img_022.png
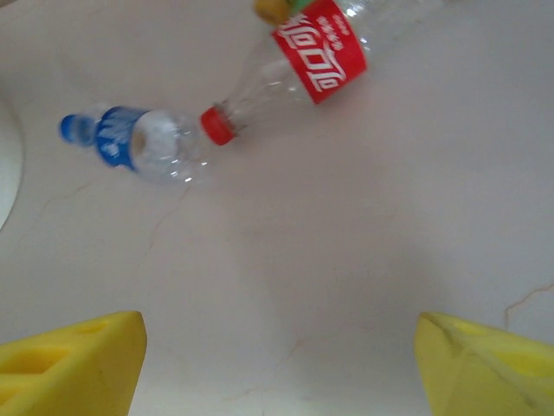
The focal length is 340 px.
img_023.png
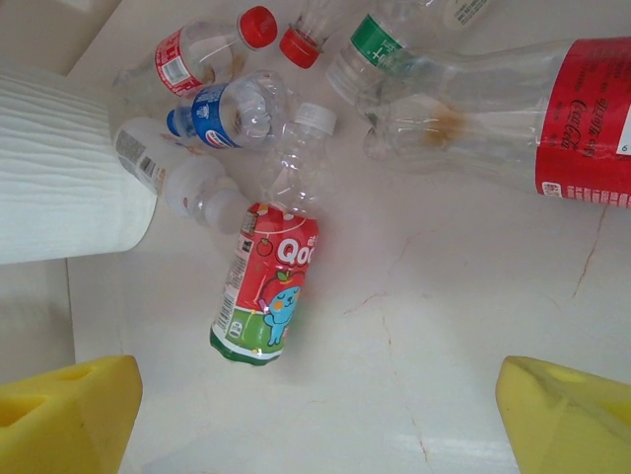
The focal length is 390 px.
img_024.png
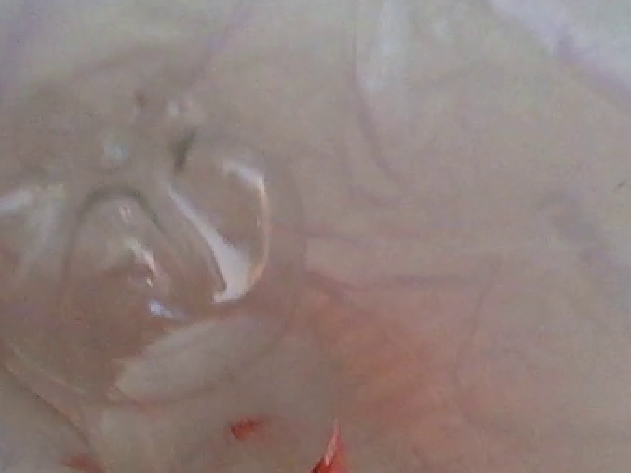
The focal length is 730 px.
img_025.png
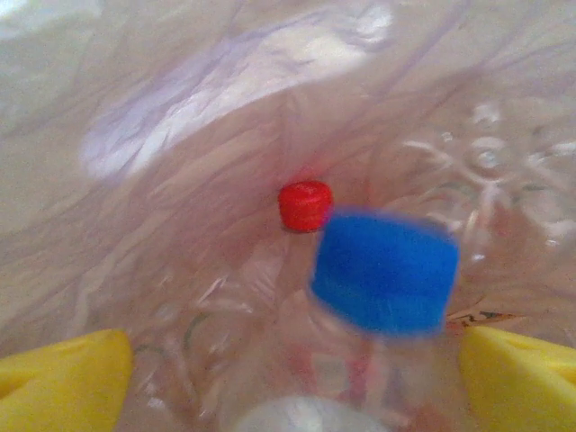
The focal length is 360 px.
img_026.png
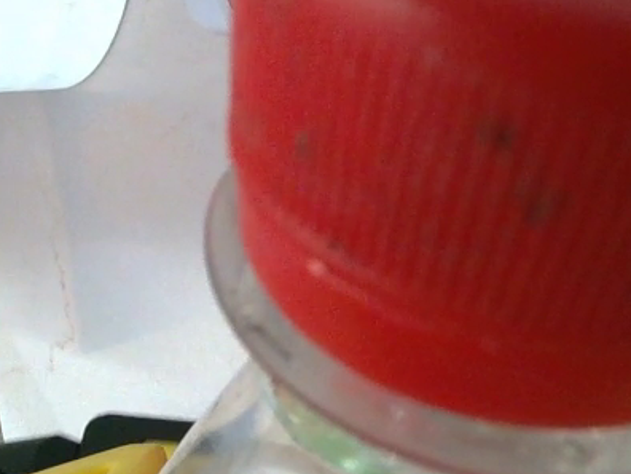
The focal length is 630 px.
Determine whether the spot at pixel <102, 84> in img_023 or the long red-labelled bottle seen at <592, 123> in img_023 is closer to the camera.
the long red-labelled bottle seen at <592, 123> in img_023
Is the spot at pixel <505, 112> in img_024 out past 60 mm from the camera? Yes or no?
yes
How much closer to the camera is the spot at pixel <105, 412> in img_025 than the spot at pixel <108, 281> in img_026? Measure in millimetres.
368 mm
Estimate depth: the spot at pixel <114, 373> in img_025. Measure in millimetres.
88 mm
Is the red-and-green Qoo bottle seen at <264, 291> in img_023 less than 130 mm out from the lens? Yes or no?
no
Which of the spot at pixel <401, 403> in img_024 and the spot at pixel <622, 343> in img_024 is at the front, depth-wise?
the spot at pixel <622, 343> in img_024
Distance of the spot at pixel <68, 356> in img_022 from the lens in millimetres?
67 mm
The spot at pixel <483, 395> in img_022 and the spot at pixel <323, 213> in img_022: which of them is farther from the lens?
the spot at pixel <323, 213> in img_022
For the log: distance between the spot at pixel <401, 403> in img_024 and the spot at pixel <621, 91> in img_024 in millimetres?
145 mm
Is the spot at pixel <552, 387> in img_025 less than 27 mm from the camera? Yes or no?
no
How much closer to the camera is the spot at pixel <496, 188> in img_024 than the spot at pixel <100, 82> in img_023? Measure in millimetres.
452 mm
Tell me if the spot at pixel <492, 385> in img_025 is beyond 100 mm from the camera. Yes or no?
no
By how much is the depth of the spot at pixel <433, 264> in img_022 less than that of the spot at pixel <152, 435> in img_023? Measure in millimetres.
286 mm
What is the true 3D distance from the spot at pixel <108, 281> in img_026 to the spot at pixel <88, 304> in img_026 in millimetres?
41 mm
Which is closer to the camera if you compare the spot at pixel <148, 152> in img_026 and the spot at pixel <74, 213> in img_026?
the spot at pixel <148, 152> in img_026
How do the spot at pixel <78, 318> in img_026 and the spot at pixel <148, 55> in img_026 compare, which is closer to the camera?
the spot at pixel <148, 55> in img_026
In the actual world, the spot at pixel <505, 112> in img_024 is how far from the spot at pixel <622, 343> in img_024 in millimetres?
66 mm
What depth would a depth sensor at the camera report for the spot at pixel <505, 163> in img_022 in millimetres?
226 mm
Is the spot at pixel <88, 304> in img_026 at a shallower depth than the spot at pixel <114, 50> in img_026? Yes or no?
no
